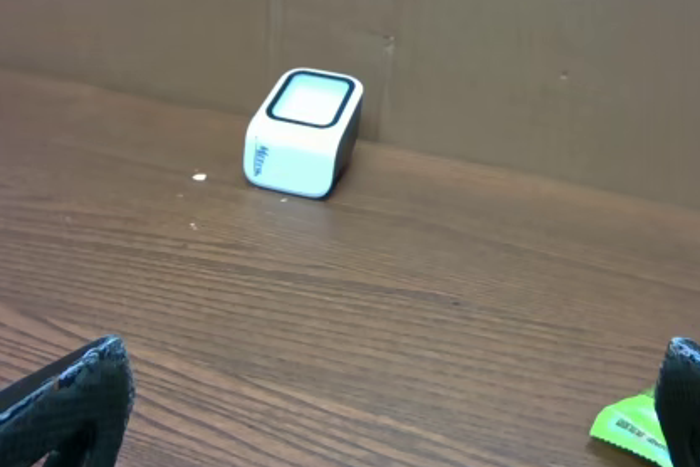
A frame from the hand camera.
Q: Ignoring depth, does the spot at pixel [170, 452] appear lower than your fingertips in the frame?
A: yes
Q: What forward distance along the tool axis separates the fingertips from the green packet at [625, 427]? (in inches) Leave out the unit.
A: 5.4
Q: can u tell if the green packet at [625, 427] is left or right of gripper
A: right
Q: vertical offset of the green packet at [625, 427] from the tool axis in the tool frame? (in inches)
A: 7.0 down
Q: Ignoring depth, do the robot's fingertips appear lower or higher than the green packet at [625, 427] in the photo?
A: higher
